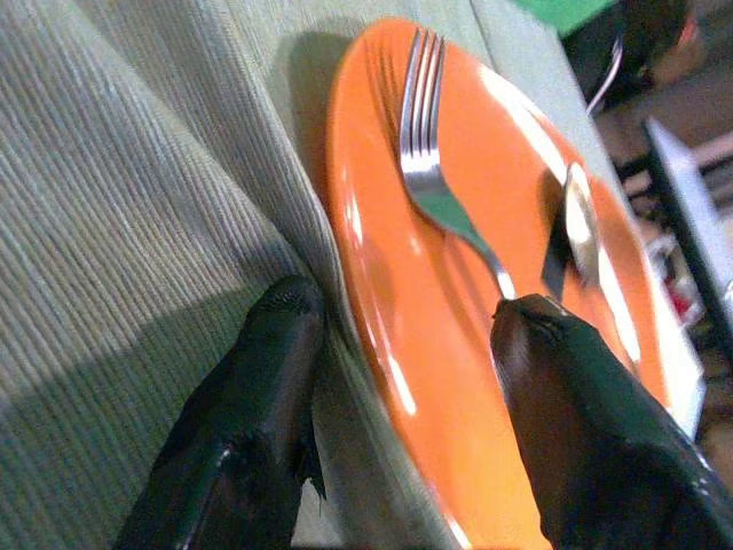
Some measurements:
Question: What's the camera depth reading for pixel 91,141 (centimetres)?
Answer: 7.6 centimeters.

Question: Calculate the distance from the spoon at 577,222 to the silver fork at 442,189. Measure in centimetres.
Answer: 11.3 centimeters.

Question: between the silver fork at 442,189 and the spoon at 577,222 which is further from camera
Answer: The spoon.

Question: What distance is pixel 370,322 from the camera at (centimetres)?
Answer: 10.3 centimeters.

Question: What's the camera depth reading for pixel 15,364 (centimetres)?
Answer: 6.4 centimeters.

